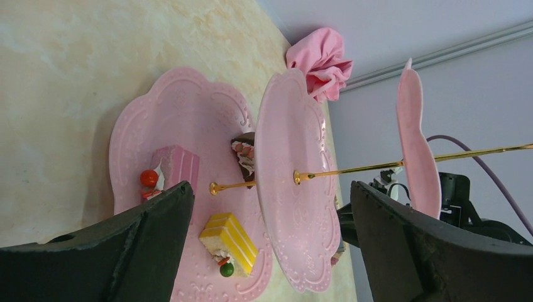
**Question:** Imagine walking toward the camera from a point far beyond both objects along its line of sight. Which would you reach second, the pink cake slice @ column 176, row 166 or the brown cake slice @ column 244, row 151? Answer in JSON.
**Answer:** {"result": "the pink cake slice"}

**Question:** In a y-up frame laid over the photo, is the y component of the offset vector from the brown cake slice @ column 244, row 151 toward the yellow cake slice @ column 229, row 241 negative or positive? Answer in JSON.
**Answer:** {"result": "negative"}

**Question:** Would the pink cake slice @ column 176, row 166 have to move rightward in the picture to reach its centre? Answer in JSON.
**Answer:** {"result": "yes"}

